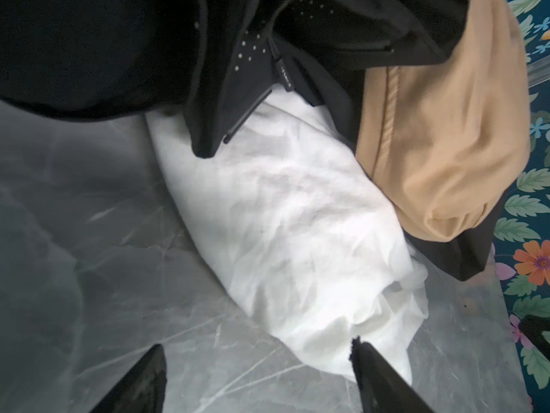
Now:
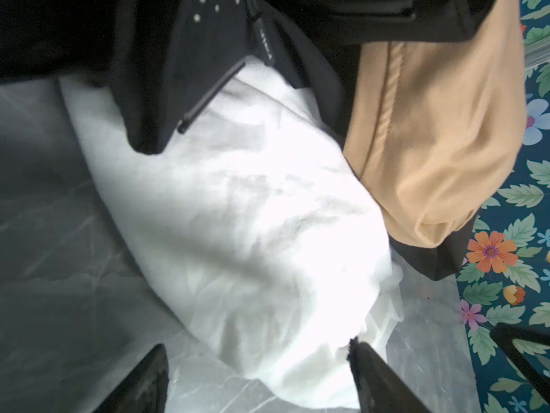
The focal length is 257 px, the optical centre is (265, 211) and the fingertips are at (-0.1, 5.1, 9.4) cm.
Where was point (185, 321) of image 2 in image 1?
[226, 284]
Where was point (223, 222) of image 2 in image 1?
[254, 208]
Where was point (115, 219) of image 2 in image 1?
[178, 207]
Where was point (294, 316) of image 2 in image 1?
[311, 287]
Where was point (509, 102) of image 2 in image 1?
[507, 106]
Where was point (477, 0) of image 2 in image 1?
[449, 32]
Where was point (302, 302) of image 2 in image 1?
[317, 276]
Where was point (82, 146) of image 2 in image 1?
[158, 156]
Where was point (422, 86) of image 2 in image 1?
[416, 98]
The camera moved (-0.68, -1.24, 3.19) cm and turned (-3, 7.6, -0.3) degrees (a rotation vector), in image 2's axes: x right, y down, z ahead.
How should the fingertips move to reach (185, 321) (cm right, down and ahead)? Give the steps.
Match in image 1: (226, 284)
Lens distortion: small
With the camera's turn undone = (226, 284) rotated by (3, -7.6, 0.3) degrees = (191, 271)
Shift in y = 271 - 321 = -50 px
Pixels from centre = 271 - 211 = 60 px
Depth = (focal length · move down - pixels from centre · move ahead) / shift = (257 · (-1.24) - 60 · 3.19) / (-50) = (-318.68 - 191.4) / (-50) = -510.08 / (-50) = 10.2 cm
Right of the camera ≈ -3.2 cm
Down from the camera ≈ 4.1 cm
From the fingertips = (right, down, depth) - fingertips = (-3.2, 4.1, 10.2) - (-0.1, 5.1, 9.4) = (-3.1, -1.0, 0.8) cm
Between the fingers? maybe
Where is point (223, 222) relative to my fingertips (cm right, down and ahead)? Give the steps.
Match in image 1: (254, 208)
Lens distortion: small
With the camera's turn undone = (254, 208) rotated by (3, -7.6, 0.3) degrees = (219, 194)
Shift in y = 194 - 222 = -28 px
Pixels from centre = 194 - 211 = -17 px
Depth = (focal length · move down - pixels from centre · move ahead) / shift = (257 · (-1.24) - (-17) · 3.19) / (-28) = (-318.68 - (-54.23)) / (-28) = -264.45 / (-28) = 9.4 cm
Right of the camera = (x - centre x) · depth / focal length = (223 - 265) · 9.4 / 257 = -1.5 cm
Down from the camera = (y - centre y) · depth / focal length = (222 - 211) · 9.4 / 257 = 0.4 cm
From the fingertips = (right, down, depth) - fingertips = (-1.5, 0.4, 9.4) - (-0.1, 5.1, 9.4) = (-1.4, -4.7, 0.0) cm
Between the fingers? no
